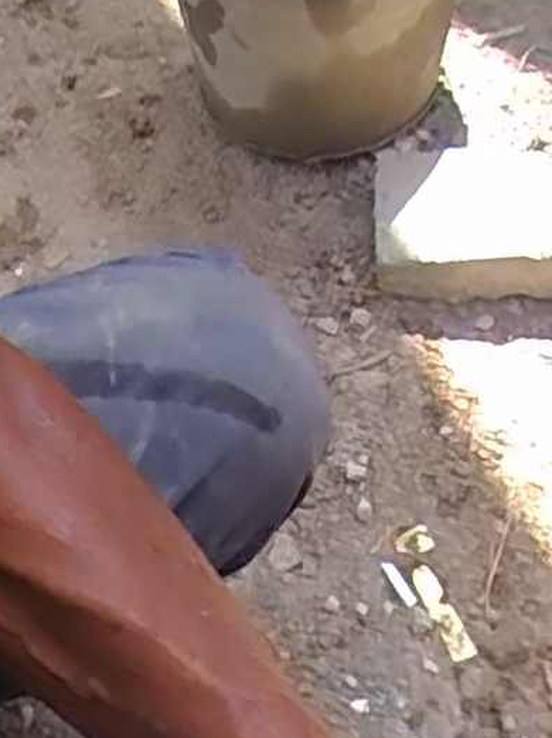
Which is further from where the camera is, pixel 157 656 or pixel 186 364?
pixel 186 364

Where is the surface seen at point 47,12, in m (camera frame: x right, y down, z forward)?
(-0.232, -0.362, 0.936)

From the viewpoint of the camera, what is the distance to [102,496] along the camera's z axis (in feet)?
0.99

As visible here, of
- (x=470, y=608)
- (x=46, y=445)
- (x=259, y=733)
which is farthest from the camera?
(x=470, y=608)

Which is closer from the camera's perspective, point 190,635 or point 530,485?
point 190,635

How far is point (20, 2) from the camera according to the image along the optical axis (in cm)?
95.4

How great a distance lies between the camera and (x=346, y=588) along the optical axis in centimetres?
63.7

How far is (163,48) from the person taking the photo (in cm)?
90.6

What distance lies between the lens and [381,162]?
78.1 cm

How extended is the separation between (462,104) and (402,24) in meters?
0.20

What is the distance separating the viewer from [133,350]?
37.1 cm

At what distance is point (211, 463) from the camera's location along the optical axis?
374mm

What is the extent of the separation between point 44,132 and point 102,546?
62.9cm

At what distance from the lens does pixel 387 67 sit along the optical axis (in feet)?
2.35

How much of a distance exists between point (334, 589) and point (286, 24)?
0.38 metres

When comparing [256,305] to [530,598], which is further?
[530,598]

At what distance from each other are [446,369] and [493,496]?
102 millimetres

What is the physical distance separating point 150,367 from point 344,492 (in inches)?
12.69

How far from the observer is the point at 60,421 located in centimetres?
30.9

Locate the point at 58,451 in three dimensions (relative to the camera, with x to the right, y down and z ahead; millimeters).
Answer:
(-69, 26, 303)

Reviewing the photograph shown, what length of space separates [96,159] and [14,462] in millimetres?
572

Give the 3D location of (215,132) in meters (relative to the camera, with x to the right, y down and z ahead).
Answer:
(-0.052, -0.205, 0.812)

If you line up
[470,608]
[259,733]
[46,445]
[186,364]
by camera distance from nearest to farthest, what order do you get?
1. [259,733]
2. [46,445]
3. [186,364]
4. [470,608]
